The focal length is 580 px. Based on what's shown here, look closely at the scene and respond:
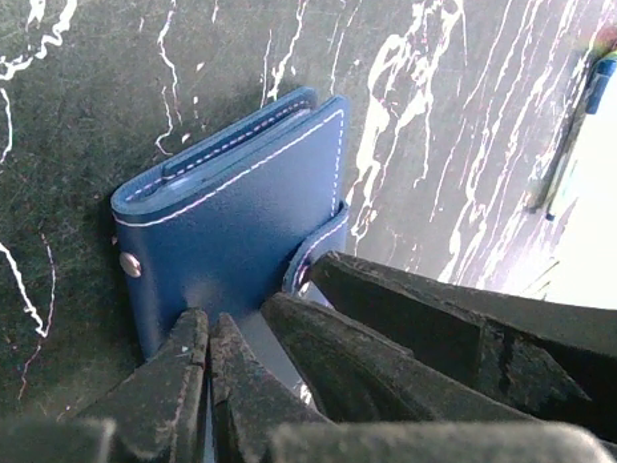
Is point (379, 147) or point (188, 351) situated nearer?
point (188, 351)

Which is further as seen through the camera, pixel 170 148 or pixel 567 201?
pixel 567 201

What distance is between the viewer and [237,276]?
151mm

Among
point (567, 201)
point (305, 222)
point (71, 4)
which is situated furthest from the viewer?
point (567, 201)

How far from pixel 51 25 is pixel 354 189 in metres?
0.14

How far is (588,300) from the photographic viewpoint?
2.431 ft

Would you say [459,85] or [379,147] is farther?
[459,85]

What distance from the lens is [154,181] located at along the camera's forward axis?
126 mm

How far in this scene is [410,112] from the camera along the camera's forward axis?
233 millimetres

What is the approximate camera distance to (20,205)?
10.4 centimetres

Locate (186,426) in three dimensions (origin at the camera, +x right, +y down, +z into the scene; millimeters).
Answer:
(-16, 25, 71)

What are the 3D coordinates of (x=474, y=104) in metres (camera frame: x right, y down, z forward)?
(0.076, -0.059, 0.287)

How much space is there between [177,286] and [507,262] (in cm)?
42.6

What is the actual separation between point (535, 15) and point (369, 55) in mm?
158

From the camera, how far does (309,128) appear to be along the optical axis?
14.9cm

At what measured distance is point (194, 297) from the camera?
141 mm

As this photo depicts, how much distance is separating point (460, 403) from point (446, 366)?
0.04m

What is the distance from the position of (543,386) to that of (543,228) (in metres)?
0.47

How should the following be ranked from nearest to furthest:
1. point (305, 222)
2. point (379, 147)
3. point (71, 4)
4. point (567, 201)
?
point (71, 4) → point (305, 222) → point (379, 147) → point (567, 201)

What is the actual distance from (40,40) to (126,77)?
0.02 metres

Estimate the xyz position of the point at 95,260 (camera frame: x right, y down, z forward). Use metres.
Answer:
(-0.049, 0.007, 0.126)

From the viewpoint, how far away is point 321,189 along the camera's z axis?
0.17 m

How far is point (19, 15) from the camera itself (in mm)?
90
